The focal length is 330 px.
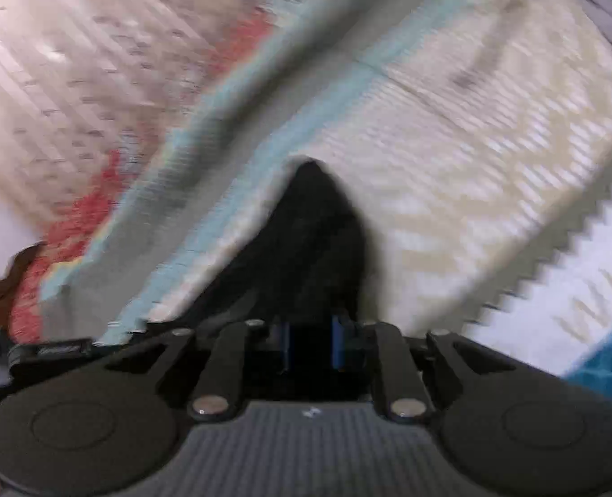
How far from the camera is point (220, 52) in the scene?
80.6cm

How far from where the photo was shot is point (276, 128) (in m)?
0.444

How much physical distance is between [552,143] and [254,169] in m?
0.356

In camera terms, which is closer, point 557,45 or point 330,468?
point 330,468

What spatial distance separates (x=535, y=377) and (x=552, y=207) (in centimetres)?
8.2

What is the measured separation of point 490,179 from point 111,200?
1.069m

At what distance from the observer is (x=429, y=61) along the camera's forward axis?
24.4cm

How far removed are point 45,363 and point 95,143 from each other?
1267 millimetres

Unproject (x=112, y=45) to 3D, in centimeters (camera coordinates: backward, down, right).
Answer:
(-89.8, -72.3, -70.8)

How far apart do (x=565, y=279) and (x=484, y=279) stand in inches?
1.36

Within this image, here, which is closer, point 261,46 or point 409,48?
point 409,48

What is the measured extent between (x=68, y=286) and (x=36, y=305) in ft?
0.663

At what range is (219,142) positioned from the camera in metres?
0.531

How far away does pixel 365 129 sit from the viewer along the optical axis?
26.5 cm

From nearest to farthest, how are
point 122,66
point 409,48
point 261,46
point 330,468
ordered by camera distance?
point 330,468
point 409,48
point 261,46
point 122,66

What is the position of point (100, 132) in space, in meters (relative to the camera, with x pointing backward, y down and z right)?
(-1.099, -0.450, -0.822)

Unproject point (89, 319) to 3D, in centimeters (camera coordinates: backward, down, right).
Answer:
(-72.3, 19.2, -55.8)

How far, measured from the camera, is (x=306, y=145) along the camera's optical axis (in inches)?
13.35

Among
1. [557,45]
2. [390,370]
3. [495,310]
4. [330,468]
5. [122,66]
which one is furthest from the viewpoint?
[122,66]

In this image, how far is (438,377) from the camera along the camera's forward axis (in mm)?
71

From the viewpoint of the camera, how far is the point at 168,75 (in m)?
1.022

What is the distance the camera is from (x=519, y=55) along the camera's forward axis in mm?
160

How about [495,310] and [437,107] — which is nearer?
[495,310]
